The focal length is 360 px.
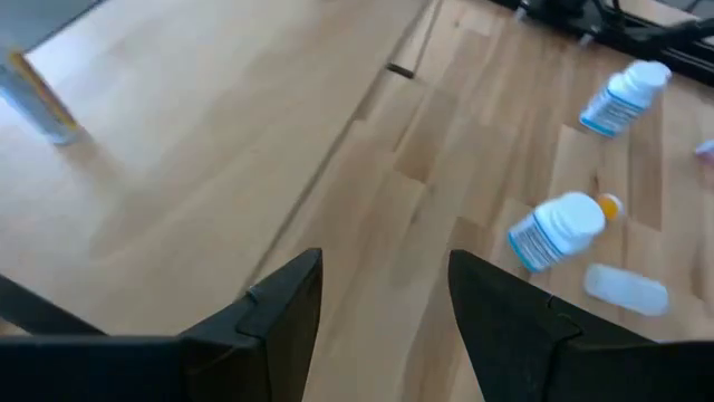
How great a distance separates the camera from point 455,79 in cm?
47.8

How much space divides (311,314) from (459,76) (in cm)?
46.4

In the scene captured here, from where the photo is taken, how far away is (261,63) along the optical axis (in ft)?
0.793

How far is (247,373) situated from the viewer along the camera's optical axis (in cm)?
5.1

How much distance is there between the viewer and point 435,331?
0.320 meters

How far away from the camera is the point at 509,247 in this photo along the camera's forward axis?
0.370 metres

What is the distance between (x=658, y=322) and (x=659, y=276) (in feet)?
0.170

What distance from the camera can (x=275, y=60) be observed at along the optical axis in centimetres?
24.3

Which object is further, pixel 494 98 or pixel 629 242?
pixel 494 98

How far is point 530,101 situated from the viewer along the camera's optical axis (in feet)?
1.566

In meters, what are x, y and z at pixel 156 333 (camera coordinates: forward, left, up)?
(0.160, 0.090, -0.058)

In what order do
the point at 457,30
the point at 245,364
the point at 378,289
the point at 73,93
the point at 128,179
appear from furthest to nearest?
the point at 457,30 > the point at 378,289 > the point at 73,93 > the point at 128,179 > the point at 245,364

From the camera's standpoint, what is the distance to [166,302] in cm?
16.6

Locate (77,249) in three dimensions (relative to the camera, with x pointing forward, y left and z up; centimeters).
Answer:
(17.1, 13.5, -2.2)

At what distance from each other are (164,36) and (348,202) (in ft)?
0.687

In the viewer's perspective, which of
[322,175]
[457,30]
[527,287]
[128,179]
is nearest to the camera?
[527,287]

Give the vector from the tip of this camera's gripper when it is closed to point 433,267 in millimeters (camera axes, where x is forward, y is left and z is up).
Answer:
(240, -61, -42)

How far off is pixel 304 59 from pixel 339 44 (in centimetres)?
3.0

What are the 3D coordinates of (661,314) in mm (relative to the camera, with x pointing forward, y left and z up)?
(356, -301, -110)

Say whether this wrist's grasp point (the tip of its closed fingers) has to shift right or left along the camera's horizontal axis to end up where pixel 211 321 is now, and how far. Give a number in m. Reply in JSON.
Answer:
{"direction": "left", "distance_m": 0.036}

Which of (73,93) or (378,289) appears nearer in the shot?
(73,93)

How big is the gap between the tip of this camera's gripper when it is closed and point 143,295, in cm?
12.6

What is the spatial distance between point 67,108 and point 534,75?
0.526 m

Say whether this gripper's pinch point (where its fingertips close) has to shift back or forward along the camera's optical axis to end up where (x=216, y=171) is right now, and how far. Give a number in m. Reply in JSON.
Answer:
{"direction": "forward", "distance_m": 0.091}

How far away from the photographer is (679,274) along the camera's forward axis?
0.381 meters

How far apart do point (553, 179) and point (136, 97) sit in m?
0.417
